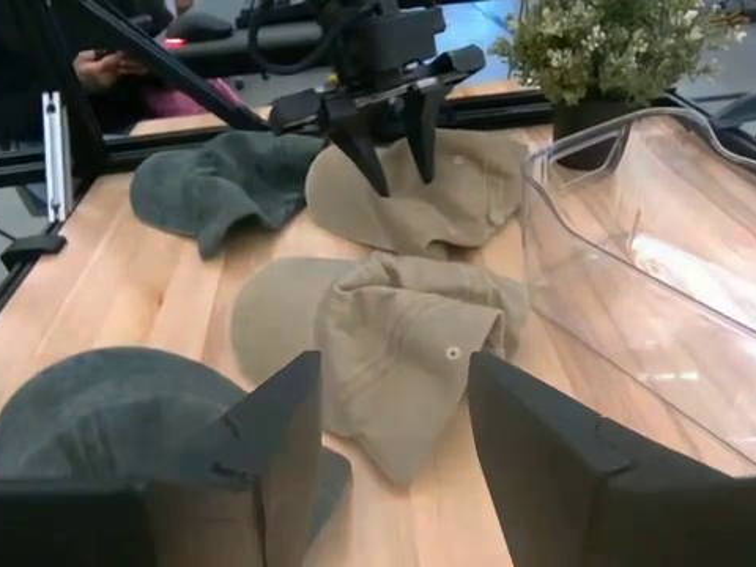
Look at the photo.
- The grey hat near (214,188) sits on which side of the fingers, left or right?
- Left.
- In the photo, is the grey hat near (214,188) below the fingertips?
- No.
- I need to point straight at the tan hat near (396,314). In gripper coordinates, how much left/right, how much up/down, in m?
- Right: 0.013 m / down: 0.061 m.
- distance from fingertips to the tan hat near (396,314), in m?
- 0.181 m.
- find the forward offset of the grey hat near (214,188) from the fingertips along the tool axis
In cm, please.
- 38.3 cm.
